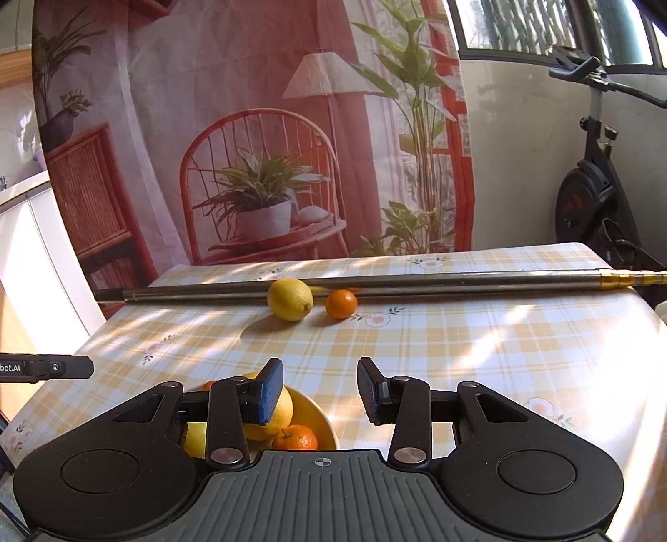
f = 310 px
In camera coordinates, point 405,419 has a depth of 7.2 cm.
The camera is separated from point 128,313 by 52.9 cm.
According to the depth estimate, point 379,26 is 62.8 cm from the camera.
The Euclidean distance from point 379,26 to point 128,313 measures 96.3 cm.
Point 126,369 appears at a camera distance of 37.5 cm.
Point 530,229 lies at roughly 123.1 cm from the camera.
